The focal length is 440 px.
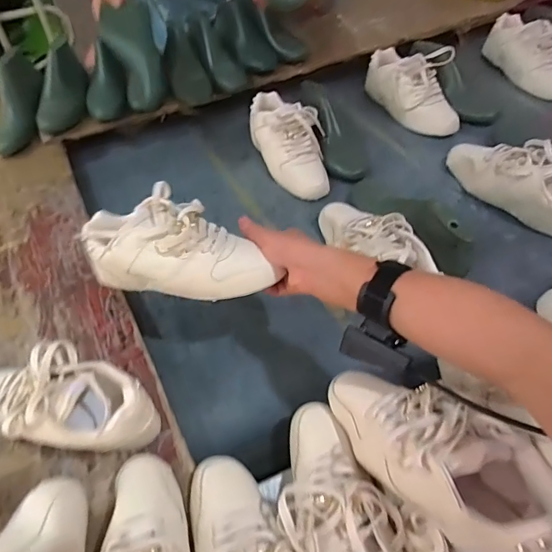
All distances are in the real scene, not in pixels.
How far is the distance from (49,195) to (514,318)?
752 mm

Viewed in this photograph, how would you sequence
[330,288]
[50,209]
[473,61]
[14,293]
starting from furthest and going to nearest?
1. [473,61]
2. [50,209]
3. [14,293]
4. [330,288]

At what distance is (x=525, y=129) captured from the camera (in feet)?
3.141

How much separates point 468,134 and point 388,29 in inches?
19.07

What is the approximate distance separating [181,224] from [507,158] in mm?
607

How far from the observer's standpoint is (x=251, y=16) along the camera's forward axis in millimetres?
1085

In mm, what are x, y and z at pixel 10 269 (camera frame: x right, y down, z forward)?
(-415, -10, 663)

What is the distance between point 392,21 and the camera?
1.269 m

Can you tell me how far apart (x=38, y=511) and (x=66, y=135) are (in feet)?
2.495

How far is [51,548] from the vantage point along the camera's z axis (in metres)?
0.358

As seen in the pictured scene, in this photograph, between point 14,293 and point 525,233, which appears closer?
point 14,293

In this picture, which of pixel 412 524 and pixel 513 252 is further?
pixel 513 252

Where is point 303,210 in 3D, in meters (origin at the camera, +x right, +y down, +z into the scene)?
(0.047, -0.117, 0.811)

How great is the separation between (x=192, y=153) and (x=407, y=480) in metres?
0.760

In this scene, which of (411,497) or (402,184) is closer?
(411,497)

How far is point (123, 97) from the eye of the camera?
91.8 cm

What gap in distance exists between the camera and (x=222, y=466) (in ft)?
1.481

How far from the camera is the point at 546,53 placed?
43.51 inches

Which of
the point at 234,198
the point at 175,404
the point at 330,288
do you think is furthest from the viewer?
the point at 234,198

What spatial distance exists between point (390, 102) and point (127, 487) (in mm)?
919

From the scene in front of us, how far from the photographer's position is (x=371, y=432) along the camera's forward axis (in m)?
0.420

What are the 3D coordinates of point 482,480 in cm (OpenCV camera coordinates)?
(18.7, 18.8, 40.5)

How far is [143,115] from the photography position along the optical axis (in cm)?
93.2
